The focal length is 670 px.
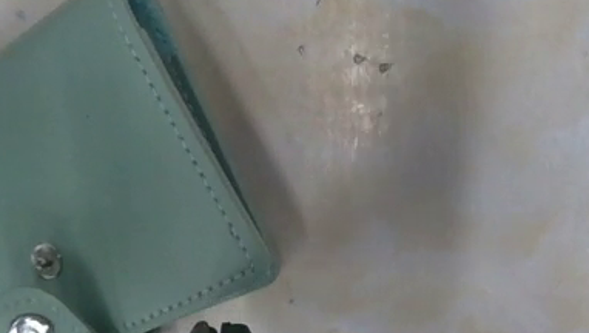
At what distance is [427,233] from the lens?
0.150m

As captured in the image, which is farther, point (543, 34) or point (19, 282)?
point (19, 282)

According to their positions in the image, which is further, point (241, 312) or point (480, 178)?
point (241, 312)

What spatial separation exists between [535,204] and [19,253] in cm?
11.9

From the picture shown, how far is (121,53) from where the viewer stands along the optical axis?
0.140 m

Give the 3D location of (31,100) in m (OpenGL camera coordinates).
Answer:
(-0.060, 0.015, -0.149)

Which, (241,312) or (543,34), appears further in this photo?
(241,312)

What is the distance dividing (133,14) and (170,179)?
3.9 cm

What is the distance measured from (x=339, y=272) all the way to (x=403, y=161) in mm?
30

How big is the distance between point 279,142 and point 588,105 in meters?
0.064

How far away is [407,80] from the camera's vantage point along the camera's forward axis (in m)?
0.144

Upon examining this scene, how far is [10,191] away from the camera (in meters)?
0.156

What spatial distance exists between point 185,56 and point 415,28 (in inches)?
2.05

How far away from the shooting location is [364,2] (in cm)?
14.4

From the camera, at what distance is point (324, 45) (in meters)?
0.148

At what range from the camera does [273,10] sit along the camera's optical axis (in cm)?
14.9

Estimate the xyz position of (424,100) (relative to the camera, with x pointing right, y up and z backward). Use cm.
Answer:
(2.7, 1.3, -14.4)

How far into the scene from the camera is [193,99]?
0.155 meters

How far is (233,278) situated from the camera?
142mm

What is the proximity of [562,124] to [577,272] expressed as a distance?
1.23 inches

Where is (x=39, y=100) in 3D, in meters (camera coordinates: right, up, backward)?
(-0.058, 0.015, -0.149)
